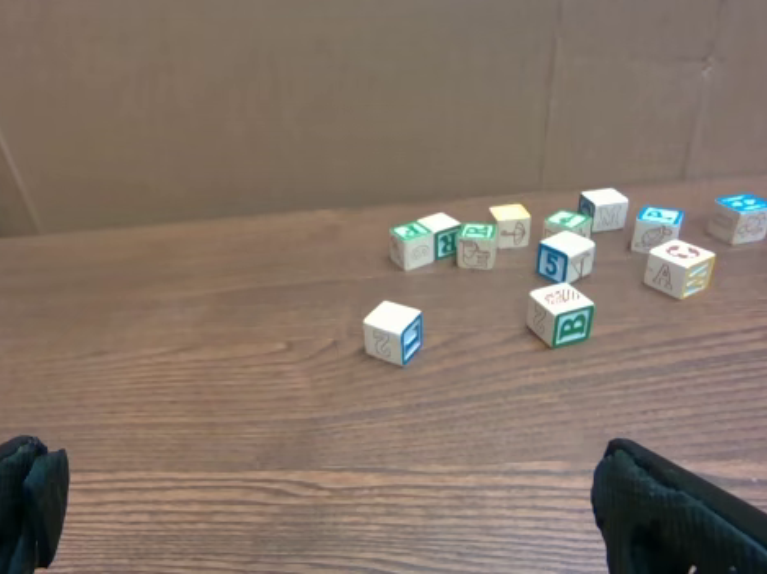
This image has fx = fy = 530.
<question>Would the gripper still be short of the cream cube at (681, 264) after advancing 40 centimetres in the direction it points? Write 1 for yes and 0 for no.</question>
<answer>0</answer>
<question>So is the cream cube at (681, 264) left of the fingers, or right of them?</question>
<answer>right</answer>
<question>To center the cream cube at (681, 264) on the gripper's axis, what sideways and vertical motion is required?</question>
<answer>26.9 centimetres right; 8.5 centimetres down</answer>
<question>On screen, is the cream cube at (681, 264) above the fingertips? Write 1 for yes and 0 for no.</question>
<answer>1</answer>
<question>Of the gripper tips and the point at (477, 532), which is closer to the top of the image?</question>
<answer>the gripper tips</answer>
